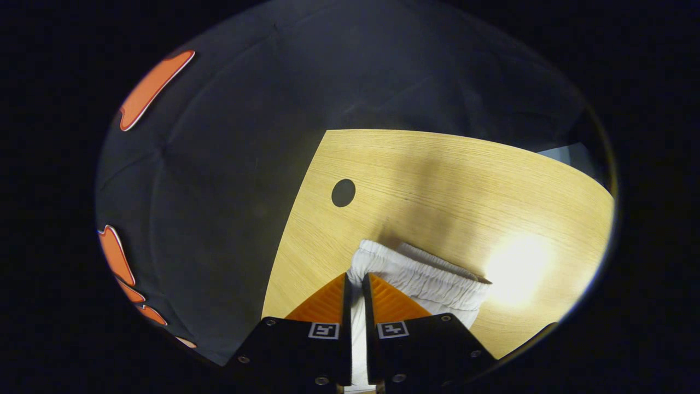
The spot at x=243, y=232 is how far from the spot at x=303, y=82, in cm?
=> I get 38.3 cm.
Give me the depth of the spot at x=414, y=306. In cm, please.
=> I'd say 8.4 cm.
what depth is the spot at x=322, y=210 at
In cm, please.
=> Its depth is about 33.7 cm.
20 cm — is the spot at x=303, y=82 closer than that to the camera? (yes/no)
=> no
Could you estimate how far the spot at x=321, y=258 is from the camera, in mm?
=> I'd say 305 mm.
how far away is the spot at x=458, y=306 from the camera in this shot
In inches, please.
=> Looks like 5.1 in.
